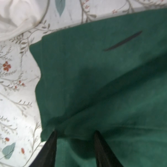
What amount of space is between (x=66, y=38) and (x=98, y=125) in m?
0.099

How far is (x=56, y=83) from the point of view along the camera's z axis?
0.112 metres

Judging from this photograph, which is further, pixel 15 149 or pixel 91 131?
pixel 15 149

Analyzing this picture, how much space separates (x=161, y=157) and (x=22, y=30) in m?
0.194

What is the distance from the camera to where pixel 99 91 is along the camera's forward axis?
104mm

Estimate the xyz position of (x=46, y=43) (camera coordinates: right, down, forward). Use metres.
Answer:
(-0.046, -0.048, 0.114)

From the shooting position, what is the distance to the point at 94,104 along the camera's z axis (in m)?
0.103

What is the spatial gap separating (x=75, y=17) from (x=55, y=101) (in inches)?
3.76

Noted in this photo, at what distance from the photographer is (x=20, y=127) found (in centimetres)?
12.6

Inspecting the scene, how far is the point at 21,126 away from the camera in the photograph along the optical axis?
12.6 cm

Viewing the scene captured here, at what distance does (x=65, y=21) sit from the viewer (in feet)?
0.363

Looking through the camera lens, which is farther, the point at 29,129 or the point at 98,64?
the point at 29,129

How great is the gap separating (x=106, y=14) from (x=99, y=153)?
0.124m

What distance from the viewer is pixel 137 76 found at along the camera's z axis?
95 mm

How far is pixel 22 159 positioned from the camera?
128 mm

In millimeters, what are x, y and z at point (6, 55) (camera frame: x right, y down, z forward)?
(-115, -39, 128)

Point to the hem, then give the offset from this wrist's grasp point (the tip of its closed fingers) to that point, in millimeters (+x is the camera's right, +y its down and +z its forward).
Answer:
(39, 83), offset (-49, -51, 25)
